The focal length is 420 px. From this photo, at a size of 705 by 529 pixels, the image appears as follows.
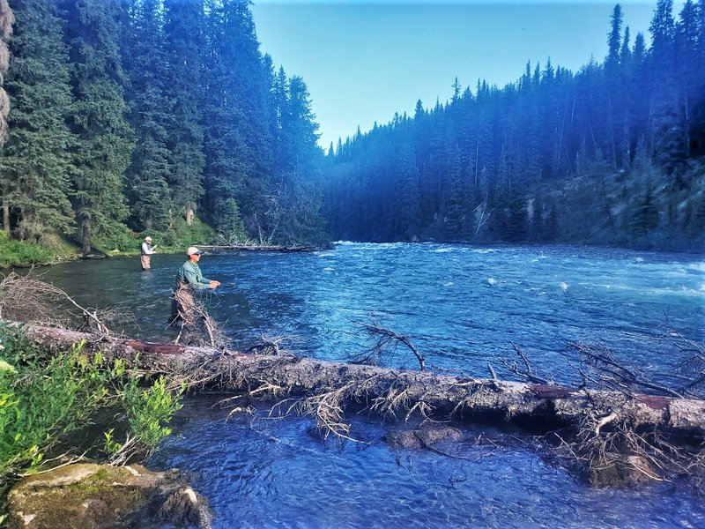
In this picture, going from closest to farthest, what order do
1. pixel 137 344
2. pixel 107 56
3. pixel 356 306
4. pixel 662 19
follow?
pixel 137 344, pixel 356 306, pixel 107 56, pixel 662 19

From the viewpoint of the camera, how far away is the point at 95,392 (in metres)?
5.53

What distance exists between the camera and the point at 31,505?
3.57 m

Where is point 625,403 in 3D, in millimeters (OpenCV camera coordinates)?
(3452, 1757, 5363)

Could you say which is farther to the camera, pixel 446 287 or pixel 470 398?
pixel 446 287

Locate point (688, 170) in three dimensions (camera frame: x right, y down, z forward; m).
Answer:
(37.98, -10.60, 47.88)

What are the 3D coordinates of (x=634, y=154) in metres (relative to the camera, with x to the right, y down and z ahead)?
(44.93, -17.51, 67.62)

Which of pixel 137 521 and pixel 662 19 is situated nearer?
pixel 137 521

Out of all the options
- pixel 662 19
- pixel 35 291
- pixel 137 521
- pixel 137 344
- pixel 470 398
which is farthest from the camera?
pixel 662 19

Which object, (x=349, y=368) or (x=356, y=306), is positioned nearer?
(x=349, y=368)

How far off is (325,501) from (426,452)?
1.52 metres

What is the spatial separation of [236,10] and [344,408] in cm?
5895

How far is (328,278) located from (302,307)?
7527mm

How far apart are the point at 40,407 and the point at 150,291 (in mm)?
12884

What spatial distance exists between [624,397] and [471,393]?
1.91 meters

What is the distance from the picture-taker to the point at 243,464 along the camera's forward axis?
4961 mm

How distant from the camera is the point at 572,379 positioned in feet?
25.6

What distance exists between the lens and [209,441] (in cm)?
544

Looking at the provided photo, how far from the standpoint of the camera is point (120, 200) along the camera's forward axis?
29.8 meters

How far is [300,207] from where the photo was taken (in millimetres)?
48531

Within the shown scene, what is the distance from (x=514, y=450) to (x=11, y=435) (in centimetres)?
531

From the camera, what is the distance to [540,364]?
8.65m

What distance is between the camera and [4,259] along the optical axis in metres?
20.5
